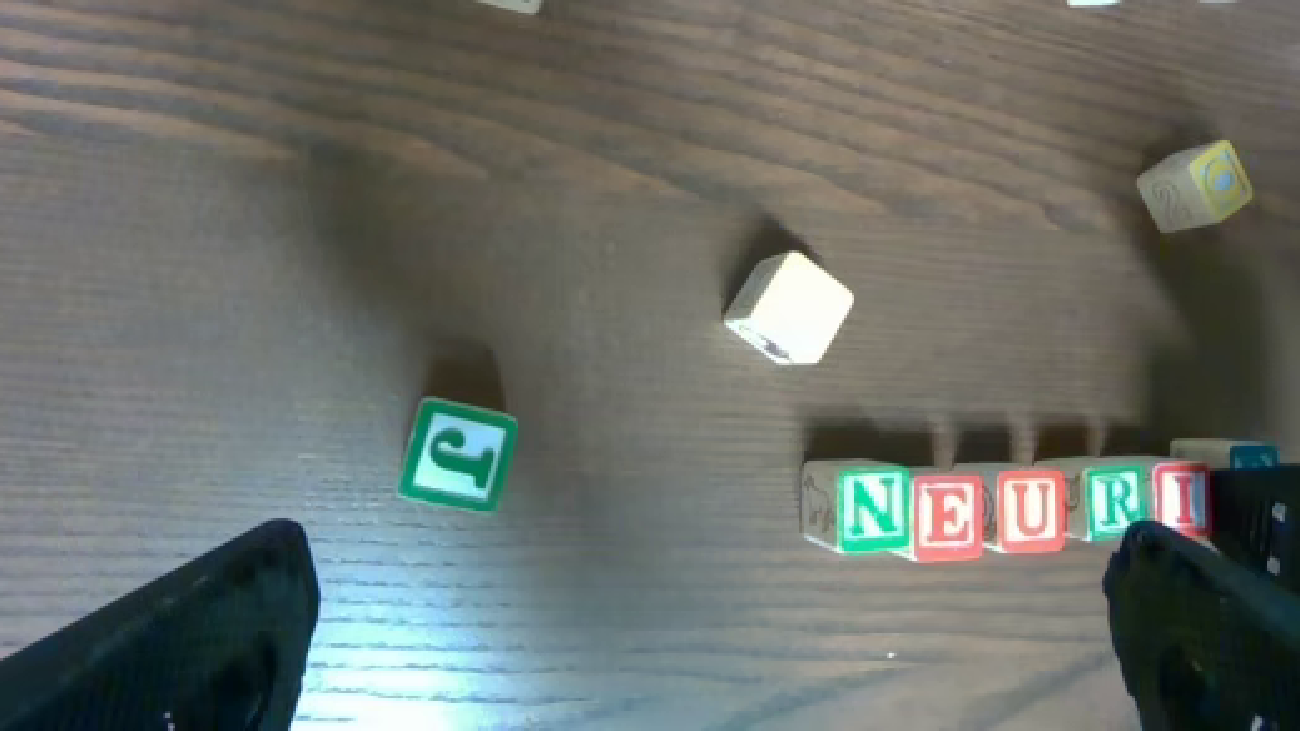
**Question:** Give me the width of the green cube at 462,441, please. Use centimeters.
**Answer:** 2.9

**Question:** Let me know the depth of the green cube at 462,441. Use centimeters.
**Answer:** 24.8

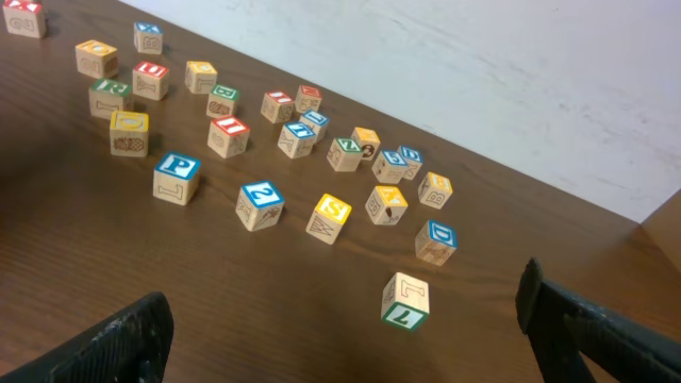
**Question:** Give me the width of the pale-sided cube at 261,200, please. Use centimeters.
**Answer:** 4.3

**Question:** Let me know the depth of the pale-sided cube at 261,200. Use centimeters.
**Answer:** 29.7

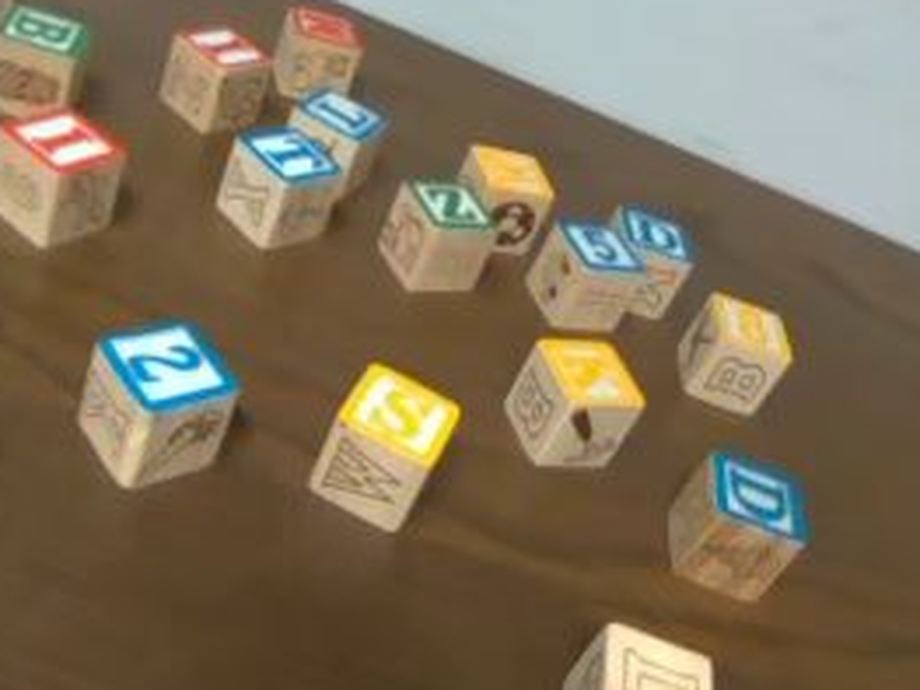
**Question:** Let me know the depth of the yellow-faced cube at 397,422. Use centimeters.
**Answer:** 31.9

